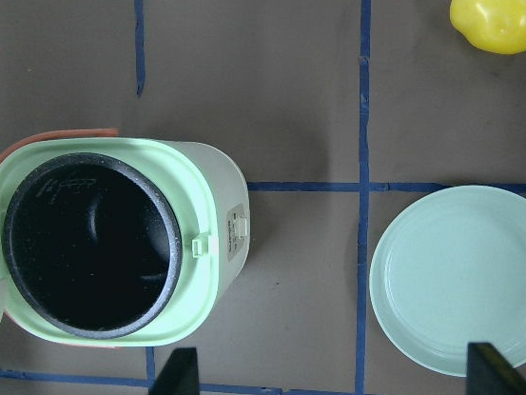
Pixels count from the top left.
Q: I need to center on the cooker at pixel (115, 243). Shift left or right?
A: left
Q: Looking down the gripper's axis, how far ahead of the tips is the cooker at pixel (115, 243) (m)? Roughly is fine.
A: 0.28 metres
